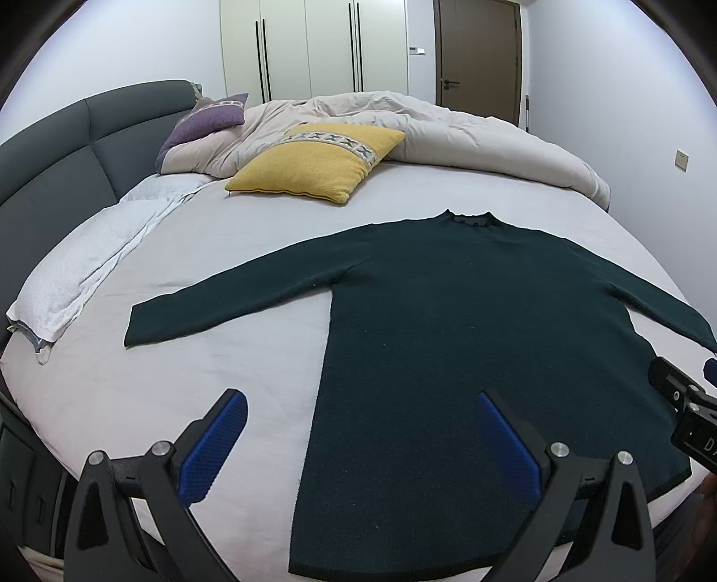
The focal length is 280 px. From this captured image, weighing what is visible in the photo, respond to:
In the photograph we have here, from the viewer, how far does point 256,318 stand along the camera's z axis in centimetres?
32.5

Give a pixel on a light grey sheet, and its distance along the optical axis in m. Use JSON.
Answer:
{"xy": [202, 358], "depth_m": 0.280}

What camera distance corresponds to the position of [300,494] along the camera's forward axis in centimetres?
17.5

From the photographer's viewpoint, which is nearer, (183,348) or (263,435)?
(263,435)

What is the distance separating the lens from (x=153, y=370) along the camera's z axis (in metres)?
0.266

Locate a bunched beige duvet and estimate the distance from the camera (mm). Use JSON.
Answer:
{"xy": [471, 143], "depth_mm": 679}

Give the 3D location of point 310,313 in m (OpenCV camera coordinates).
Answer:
(-0.058, 0.008, 0.328)

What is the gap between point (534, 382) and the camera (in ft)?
0.740

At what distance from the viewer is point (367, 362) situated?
267 millimetres

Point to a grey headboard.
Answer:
(58, 156)

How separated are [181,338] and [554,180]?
1.064 metres

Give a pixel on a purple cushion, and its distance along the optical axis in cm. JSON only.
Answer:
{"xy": [204, 122], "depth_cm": 74.8}

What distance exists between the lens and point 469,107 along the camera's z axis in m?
1.912

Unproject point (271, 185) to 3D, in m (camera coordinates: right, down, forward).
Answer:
(-0.225, -0.313, 0.626)

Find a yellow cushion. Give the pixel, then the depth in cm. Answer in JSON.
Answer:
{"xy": [314, 163], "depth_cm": 58.2}

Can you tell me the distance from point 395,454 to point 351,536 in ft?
0.258

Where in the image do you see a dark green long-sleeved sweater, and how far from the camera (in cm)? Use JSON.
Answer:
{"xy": [439, 323], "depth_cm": 29.6}

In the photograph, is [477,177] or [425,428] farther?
[477,177]

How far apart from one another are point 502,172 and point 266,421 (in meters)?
0.920

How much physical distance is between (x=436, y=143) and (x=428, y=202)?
1.066 feet

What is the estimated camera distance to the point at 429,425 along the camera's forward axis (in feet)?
0.697

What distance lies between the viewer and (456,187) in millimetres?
636
